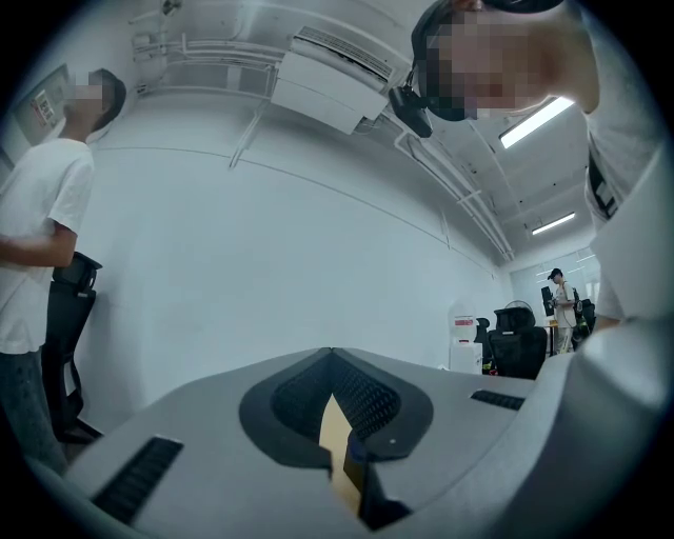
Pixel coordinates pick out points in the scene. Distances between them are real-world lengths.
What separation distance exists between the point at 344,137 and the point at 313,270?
180.2 centimetres

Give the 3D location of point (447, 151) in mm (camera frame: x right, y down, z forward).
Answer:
(1572, -1673, 1661)

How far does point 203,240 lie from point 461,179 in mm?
2694

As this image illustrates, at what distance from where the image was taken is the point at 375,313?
1.11 metres

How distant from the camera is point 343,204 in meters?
1.27

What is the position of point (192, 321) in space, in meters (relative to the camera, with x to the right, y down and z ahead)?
(-0.715, 0.263, 0.608)

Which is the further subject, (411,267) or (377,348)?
(411,267)

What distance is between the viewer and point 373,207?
4.714 ft

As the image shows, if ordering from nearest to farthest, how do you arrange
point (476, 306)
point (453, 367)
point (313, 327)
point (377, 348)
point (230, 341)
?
1. point (230, 341)
2. point (313, 327)
3. point (377, 348)
4. point (453, 367)
5. point (476, 306)

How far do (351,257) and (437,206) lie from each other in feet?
6.86

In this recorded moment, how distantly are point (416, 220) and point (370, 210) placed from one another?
744 millimetres

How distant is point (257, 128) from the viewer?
3.677ft

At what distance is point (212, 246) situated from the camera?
2.452ft

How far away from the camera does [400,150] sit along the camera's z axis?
1.39 meters

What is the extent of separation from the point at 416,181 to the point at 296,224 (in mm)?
2165

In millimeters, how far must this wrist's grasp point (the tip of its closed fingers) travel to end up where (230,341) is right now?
840

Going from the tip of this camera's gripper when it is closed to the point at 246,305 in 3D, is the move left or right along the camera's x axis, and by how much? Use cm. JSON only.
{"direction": "left", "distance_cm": 47.6}

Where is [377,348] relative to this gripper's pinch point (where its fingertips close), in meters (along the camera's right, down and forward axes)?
(0.287, 0.516, 0.927)

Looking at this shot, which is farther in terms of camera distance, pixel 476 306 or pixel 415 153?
pixel 476 306

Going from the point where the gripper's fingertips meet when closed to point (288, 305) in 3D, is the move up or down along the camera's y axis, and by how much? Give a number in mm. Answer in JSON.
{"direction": "down", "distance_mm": 155}

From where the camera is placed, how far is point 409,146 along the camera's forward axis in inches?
56.92

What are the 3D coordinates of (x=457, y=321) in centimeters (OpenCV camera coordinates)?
(136.7, 59.4, 148.0)

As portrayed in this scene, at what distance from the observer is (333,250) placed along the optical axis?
110.0 cm

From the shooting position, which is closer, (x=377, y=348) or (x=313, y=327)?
(x=313, y=327)

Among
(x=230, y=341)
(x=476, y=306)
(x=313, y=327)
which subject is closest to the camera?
(x=230, y=341)

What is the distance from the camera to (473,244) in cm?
267.8

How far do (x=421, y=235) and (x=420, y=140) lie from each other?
3.459 ft
